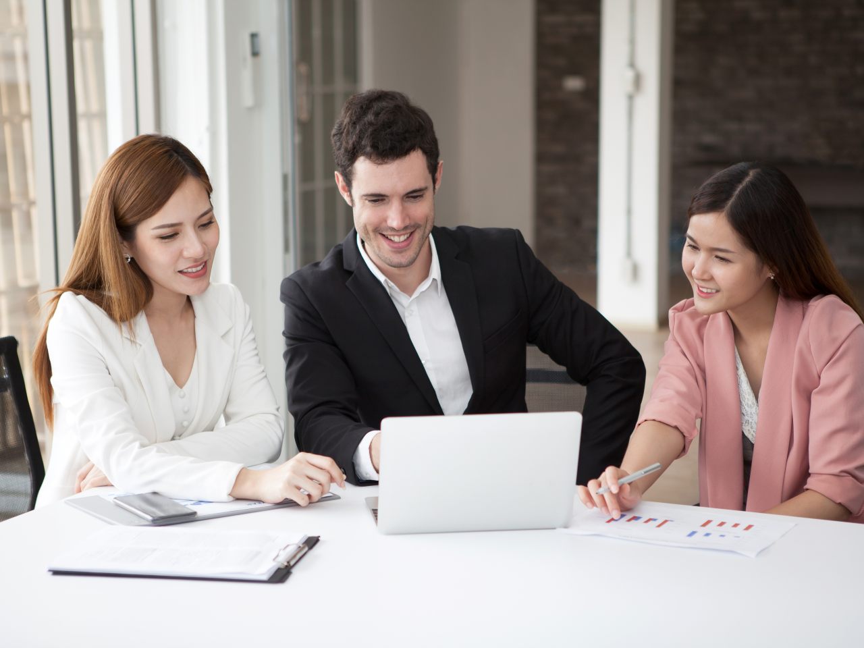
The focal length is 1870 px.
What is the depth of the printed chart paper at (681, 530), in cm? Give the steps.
Edges: (574, 509), (784, 535)
Real size ≈ 33.9 cm
Apparent size = √((784 − 574)² + (535 − 509)²) = 212 px
Distance from the camera = focal length × real size ÷ apparent size = 1870 × 33.9 ÷ 212 = 299.0 cm
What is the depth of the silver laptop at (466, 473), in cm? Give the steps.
Edges: (379, 476), (578, 469)
Real size ≈ 30.9 cm
Apparent size = √((578 − 379)² + (476 − 469)²) = 199 px
Distance from the camera = focal length × real size ÷ apparent size = 1870 × 30.9 ÷ 199 = 290.4 cm
